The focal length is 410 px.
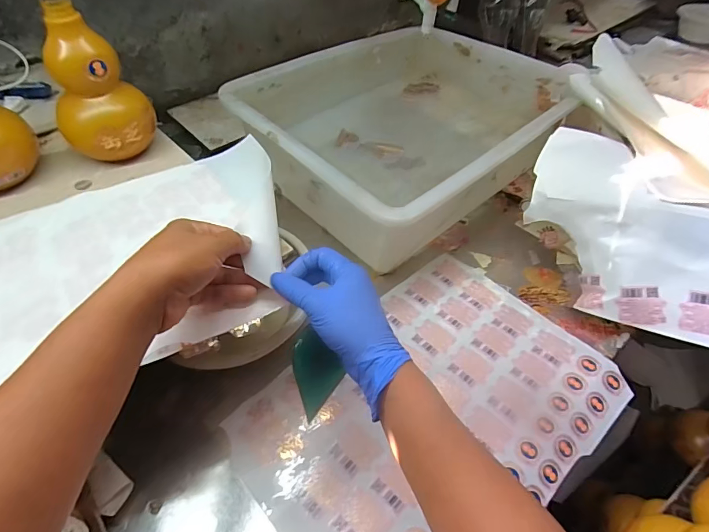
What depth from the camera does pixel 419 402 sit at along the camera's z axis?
0.965 ft

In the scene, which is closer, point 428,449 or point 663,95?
point 428,449

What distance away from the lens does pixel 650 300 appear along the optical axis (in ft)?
1.50

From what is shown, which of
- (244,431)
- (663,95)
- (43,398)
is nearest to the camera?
(43,398)

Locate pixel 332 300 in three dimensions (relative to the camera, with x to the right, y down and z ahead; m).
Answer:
(-0.018, 0.029, 0.339)

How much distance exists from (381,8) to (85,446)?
3.626 feet

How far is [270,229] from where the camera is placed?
400 mm

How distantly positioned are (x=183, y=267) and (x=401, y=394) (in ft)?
0.59

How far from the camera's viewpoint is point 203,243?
0.996 ft

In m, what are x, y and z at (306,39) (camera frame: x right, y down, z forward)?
(-0.112, -0.524, 0.954)

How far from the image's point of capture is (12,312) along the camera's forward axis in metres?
0.37

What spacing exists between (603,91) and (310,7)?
2.130 ft

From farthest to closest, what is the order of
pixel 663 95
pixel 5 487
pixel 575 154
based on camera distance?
pixel 663 95
pixel 575 154
pixel 5 487

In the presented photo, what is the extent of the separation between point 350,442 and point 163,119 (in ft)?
2.38

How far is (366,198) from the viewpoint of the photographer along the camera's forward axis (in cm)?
44.8

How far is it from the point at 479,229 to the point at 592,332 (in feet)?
0.71

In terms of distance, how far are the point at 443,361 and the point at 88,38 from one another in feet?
1.70

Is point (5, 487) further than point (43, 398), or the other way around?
point (43, 398)

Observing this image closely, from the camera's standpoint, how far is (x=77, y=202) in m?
0.46

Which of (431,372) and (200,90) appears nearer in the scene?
(431,372)

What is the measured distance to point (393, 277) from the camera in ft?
1.85

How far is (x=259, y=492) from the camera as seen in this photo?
39.3cm

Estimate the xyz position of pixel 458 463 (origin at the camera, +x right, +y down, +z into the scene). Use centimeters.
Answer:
(7.1, 13.4, 28.0)
